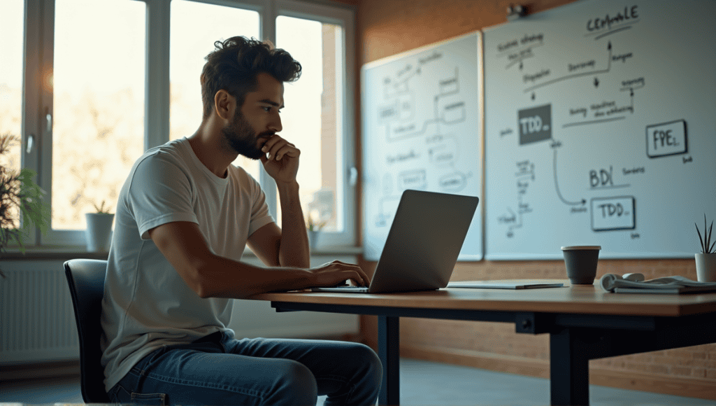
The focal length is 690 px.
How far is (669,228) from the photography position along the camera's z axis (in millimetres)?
3299

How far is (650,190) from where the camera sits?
3377 mm

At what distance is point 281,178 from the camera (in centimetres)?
198

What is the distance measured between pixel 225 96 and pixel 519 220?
262 cm

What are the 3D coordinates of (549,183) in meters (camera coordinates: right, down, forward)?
(1.07, -0.11, 3.83)

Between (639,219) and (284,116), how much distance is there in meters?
2.55

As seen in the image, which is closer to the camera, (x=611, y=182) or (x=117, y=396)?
(x=117, y=396)

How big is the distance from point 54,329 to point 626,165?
3.19m

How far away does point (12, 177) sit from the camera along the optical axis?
3.40 m

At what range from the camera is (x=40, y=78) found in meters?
3.99

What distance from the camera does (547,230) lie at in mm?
3834

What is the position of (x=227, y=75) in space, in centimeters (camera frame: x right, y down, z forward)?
(-33, -32, 173)

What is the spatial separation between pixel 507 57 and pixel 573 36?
46 centimetres

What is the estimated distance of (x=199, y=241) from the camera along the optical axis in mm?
1446

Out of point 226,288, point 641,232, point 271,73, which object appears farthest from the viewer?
point 641,232

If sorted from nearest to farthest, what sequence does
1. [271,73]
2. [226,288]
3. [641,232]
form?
[226,288] < [271,73] < [641,232]

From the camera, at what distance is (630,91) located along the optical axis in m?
3.47

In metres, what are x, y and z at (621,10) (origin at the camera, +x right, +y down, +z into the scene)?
(1.35, -0.99, 3.52)

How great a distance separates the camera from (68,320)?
386 cm

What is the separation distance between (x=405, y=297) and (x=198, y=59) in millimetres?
3779

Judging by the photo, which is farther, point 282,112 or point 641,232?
point 282,112

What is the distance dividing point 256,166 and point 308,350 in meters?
3.26
